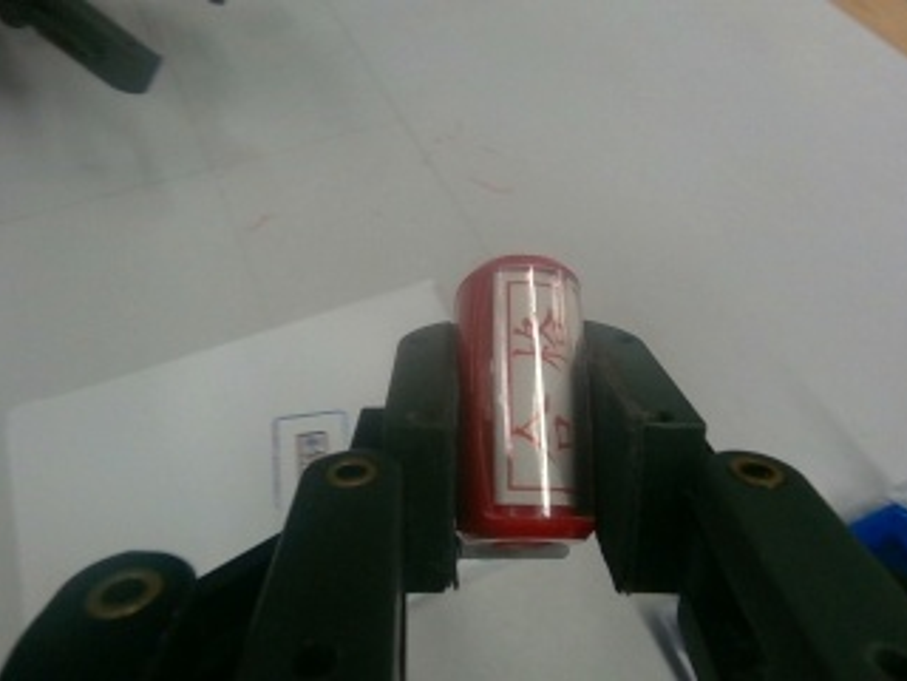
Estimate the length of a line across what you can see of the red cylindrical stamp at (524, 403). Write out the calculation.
Real size ~ 4.3 cm
Endpoints: (522, 256), (526, 543)
Size in the image = sqrt((526 - 522)**2 + (543 - 256)**2) = 287 px
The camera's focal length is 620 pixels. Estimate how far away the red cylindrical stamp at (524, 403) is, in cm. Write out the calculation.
Distance from the camera = focal length * real size / size in the image = 620 * 4.3 / 287 = 9.3 cm
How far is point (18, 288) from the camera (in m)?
0.232
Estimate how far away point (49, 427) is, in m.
0.203
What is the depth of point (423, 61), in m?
0.327
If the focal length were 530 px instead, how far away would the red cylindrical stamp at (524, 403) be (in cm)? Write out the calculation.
Distance from the camera = focal length * real size / size in the image = 530 * 4.3 / 287 = 7.9 cm
